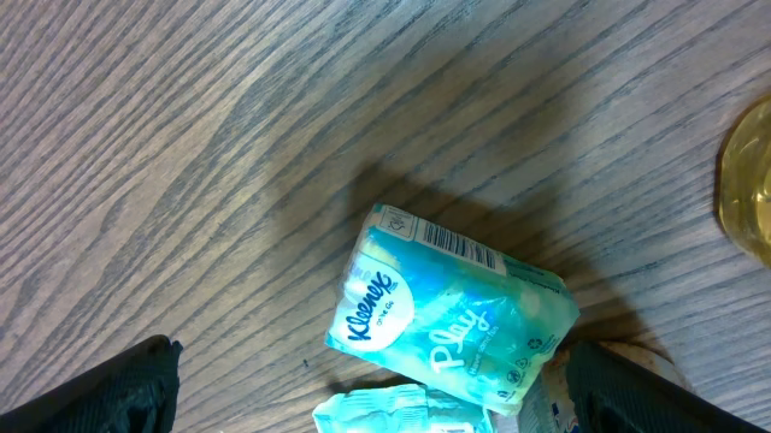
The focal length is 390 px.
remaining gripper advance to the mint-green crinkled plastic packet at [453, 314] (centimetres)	2.4
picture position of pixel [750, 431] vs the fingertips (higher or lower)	lower
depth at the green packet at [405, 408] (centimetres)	18.2
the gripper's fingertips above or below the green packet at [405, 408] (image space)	above
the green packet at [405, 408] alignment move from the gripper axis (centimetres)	right: 1.1, down: 8.7
